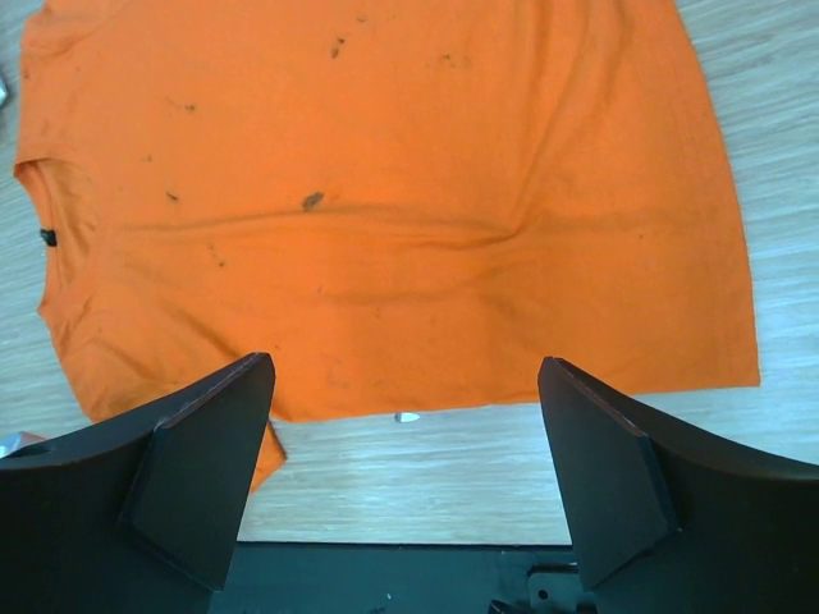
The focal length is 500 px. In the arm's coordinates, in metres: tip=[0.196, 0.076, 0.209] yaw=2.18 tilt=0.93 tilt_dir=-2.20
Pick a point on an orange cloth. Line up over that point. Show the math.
Orange cloth: pixel (411, 198)
Where the gripper would land: (526, 329)
Offset right in the image ≈ -0.082 m
Offset up in the image ≈ 0.091 m
Image right, in the arm's axes = (cos(yaw), sin(yaw)) = (cos(2.18), sin(2.18)) = (-0.572, 0.820)
Image up, in the arm's axes = (-sin(yaw), cos(yaw)) = (-0.820, -0.572)
Move = offset right × image right + offset up × image up = -0.082 × (-0.572, 0.820) + 0.091 × (-0.820, -0.572) = (-0.028, -0.119) m
Goal = tip + move = (0.196, 0.076) + (-0.028, -0.119) = (0.168, -0.043) m
Distance to move = √((-0.028)² + (-0.119)²) = 0.122 m
Lined up before the move (within 0.02 m)? 0.122 ≥ 0.02, so no
